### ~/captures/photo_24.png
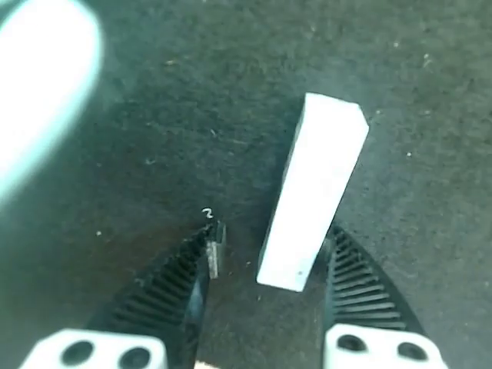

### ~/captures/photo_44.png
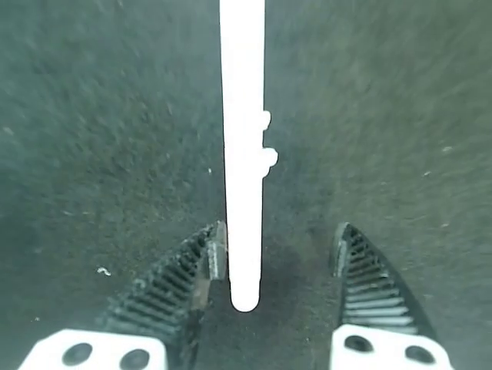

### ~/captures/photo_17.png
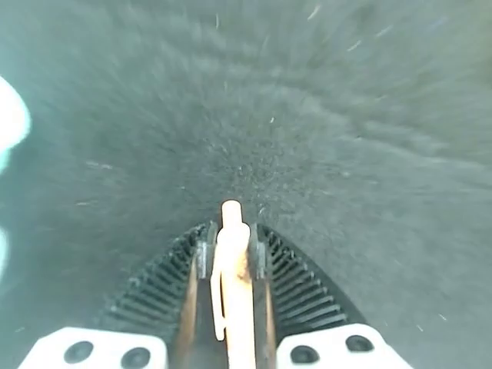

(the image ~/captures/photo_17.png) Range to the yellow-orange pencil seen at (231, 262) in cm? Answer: 13.4 cm
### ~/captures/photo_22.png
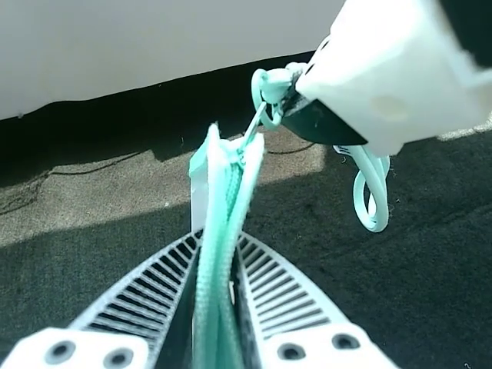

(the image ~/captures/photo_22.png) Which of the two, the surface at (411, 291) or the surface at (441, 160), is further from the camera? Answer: The surface at (441, 160)
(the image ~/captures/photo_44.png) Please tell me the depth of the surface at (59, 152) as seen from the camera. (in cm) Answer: 14.5 cm
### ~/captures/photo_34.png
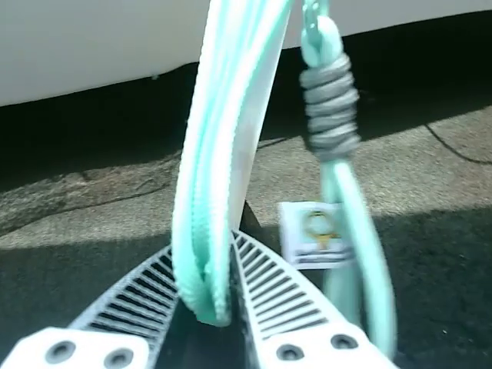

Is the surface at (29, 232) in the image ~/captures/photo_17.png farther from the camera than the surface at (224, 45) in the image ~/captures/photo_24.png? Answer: Yes
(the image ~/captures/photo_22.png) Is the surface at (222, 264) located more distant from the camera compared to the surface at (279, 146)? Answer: No
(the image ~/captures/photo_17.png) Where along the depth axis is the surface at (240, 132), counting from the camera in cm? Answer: 13.9 cm
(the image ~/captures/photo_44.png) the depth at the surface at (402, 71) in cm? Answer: 12.5 cm
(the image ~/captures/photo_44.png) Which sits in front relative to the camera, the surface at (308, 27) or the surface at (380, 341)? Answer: The surface at (380, 341)
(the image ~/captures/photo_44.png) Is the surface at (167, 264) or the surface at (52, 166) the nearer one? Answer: The surface at (167, 264)
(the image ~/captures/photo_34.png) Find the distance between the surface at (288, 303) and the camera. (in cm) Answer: 8.5 cm
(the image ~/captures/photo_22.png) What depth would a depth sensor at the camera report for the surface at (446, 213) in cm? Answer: 34.1 cm
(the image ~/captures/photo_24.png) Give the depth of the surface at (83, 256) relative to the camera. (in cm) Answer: 15.7 cm
